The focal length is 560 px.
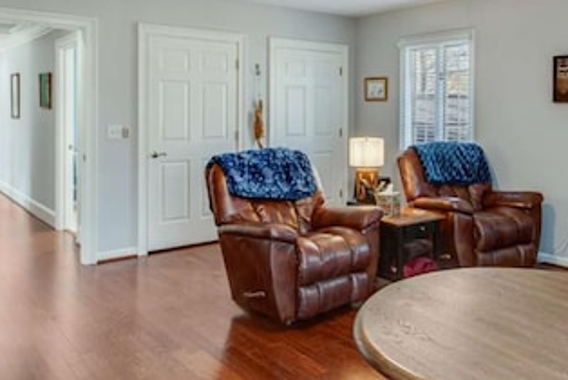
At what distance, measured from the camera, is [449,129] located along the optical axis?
16.8ft

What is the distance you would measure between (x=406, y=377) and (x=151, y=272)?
11.9 feet

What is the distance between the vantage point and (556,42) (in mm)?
4066

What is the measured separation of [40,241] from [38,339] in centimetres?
265

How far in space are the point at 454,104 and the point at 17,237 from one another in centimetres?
443

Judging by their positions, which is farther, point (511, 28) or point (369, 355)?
point (511, 28)

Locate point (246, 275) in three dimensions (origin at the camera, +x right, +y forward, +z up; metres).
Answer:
(-0.19, 3.42, -0.48)

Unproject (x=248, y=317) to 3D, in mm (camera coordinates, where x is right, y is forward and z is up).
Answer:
(-184, 3603, -755)

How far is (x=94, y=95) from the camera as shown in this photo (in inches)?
189

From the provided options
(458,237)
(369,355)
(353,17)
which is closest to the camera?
(369,355)

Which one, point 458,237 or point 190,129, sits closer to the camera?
point 458,237

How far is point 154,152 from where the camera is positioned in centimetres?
512

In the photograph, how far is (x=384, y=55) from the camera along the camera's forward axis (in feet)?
18.9

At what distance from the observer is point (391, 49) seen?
5645mm

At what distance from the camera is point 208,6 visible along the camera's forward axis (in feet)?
17.0

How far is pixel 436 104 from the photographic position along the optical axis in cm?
522

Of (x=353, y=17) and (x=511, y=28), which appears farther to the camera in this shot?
(x=353, y=17)

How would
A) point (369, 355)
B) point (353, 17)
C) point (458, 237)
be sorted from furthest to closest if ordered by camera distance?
point (353, 17), point (458, 237), point (369, 355)

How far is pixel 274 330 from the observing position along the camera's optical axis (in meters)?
3.37

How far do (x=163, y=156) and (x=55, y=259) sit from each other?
1183 mm

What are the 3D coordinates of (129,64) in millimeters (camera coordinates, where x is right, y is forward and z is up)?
(-1276, 4924, 1086)

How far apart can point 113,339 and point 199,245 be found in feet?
7.07

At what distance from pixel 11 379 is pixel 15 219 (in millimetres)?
4484
